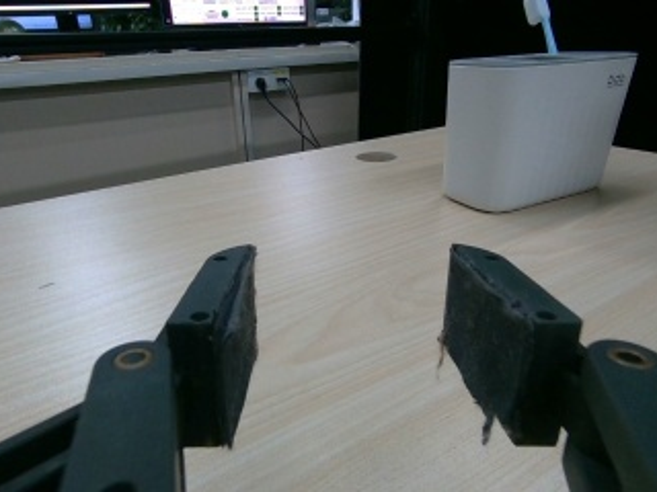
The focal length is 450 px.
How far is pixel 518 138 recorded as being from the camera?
13.07 inches

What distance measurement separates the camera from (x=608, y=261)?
11.28 inches

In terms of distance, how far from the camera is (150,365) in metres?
0.065

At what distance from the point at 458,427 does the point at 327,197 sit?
26.6 centimetres

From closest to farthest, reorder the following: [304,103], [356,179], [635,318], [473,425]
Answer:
[473,425] < [635,318] < [356,179] < [304,103]

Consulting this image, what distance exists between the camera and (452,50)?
1.291 m

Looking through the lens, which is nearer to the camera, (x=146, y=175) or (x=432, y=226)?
(x=432, y=226)

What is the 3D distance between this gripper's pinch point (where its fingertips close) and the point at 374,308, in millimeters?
132

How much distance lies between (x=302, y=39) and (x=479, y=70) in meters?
0.999

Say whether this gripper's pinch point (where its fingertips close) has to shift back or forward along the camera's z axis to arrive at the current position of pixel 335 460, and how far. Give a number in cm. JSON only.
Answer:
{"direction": "forward", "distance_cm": 4.2}

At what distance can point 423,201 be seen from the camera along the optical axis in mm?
392

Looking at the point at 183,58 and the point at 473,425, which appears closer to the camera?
the point at 473,425

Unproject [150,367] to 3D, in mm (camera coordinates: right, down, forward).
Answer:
(-26, 18, 64)

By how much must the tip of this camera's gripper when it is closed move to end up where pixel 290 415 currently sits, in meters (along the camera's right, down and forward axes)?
(-0.021, 0.059, 0.060)

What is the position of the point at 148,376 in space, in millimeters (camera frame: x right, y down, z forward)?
(-26, 19, 63)

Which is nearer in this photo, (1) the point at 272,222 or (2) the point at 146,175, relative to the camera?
(1) the point at 272,222

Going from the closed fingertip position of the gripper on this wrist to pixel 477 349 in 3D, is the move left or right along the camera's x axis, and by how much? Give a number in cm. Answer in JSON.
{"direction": "right", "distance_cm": 2.3}

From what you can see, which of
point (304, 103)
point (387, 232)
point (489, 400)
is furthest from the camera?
point (304, 103)

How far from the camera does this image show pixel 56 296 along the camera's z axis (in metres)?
0.256

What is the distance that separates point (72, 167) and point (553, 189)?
4.722 ft

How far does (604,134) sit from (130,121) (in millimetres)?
1414

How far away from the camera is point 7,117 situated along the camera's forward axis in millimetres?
1247

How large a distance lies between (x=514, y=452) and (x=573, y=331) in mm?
108

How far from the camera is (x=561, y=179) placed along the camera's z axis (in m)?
0.372

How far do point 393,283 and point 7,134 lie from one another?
1.433m

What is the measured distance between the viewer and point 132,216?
1.225 feet

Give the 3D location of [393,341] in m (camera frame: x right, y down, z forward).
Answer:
(0.031, 0.046, 0.215)
